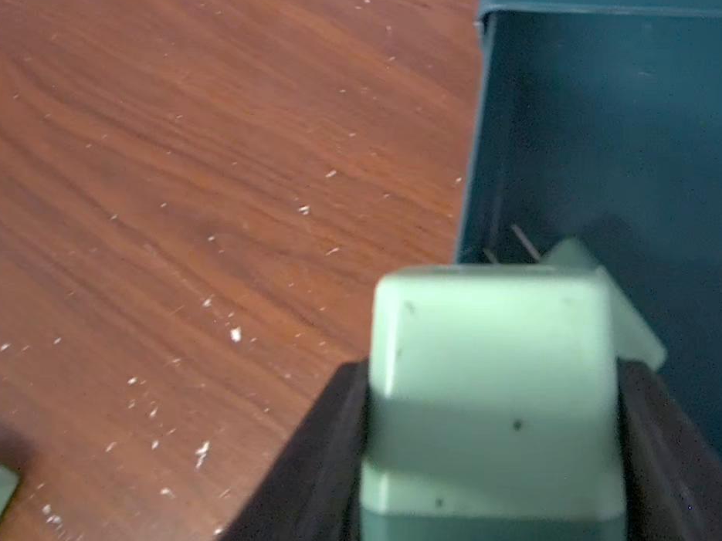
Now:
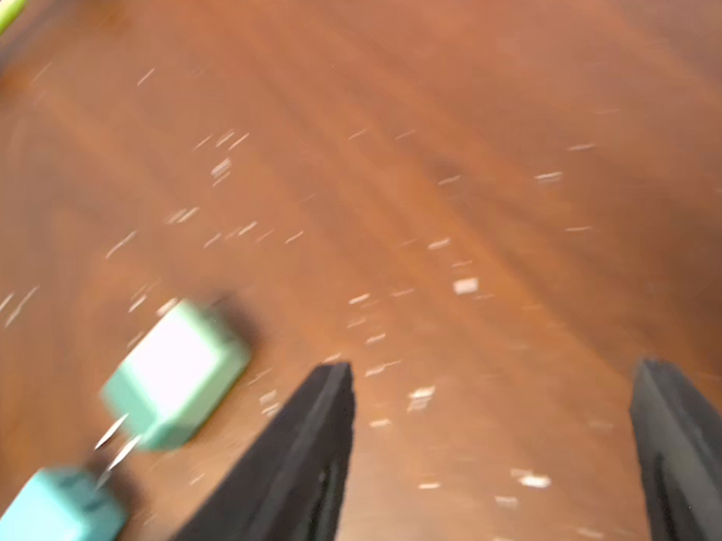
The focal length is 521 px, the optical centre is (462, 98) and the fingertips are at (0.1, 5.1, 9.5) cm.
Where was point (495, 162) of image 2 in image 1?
[254, 208]
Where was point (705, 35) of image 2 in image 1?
[428, 47]
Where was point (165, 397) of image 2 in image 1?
out of view
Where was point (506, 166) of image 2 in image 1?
[265, 209]
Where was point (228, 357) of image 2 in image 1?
out of view
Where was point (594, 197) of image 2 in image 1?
[347, 216]
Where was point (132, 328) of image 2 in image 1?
out of view
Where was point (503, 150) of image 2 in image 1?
[262, 194]
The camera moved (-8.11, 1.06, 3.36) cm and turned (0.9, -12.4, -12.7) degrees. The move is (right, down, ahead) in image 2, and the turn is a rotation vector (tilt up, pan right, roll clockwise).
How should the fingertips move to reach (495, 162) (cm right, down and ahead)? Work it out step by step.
Same point in image 1: (254, 208)
Lens distortion: small
Without the rotation = (254, 208) rotated by (-0.9, 12.4, 12.7) degrees = (357, 176)
Shift in x = 357 - 495 = -138 px
Pixels from centre = 357 - 462 = -105 px
Depth = (focal length * move right - pixels from centre * move ahead) / shift = (521 * (-8.11) - (-105) * 3.36) / (-138) = (-4225.31 - (-352.8)) / (-138) = -3872.51 / (-138) = 28.1 cm
Right of the camera ~ 1.8 cm
Down from the camera ~ 3.2 cm
Offset = (right, down, depth) - fingertips = (1.8, 3.2, 28.1) - (0.1, 5.1, 9.5) = (1.7, -1.9, 18.6) cm
Would the fingertips close on that exact spot? no
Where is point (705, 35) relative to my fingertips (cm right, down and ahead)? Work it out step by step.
Same point in image 1: (428, 47)
Lens distortion: small
Without the rotation = (428, 47) rotated by (-0.9, 12.4, 12.7) degrees = (552, 61)
Shift in x = 552 - 705 = -153 px
Pixels from centre = 552 - 462 = 90 px
Depth = (focal length * move right - pixels from centre * move ahead) / shift = (521 * (-8.11) - 90 * 3.36) / (-153) = (-4225.31 - 302.4) / (-153) = -4527.71 / (-153) = 29.6 cm
Right of the camera ~ 13.8 cm
Down from the camera ~ -3.3 cm
Offset = (right, down, depth) - fingertips = (13.8, -3.3, 29.6) - (0.1, 5.1, 9.5) = (13.7, -8.4, 20.1) cm
Would the fingertips close on that exact spot? no
